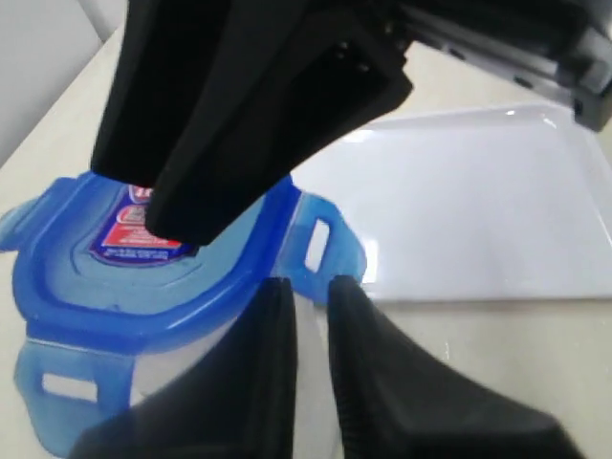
**So how far away from us is the spot at pixel 539,155 in this picture? (Unit: inches) Tell me briefly.**
14.3 inches.

**So how far away from us is the spot at pixel 18,35 in this picture? (Unit: inches) Tell me briefly.**
22.2 inches.

**So how far away from us is the spot at pixel 183,196 in this picture? (Unit: inches) Tell me briefly.**
4.3 inches.

**So how far away from us is the spot at pixel 223,184 in this picture? (Unit: inches) Tell me briefly.**
4.4 inches.

